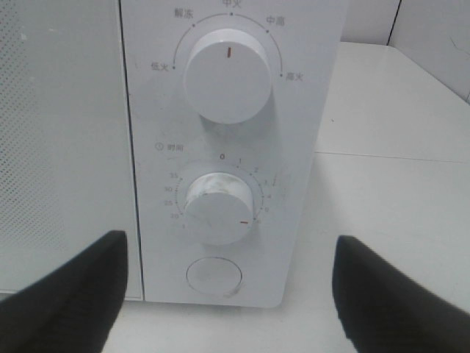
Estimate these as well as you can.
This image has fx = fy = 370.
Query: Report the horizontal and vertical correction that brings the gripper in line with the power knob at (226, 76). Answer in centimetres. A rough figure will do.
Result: 0 cm to the left / 5 cm up.
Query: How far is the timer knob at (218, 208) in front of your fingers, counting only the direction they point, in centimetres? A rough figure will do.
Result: ~6 cm.
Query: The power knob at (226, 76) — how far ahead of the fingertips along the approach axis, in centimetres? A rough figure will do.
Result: ~5 cm.
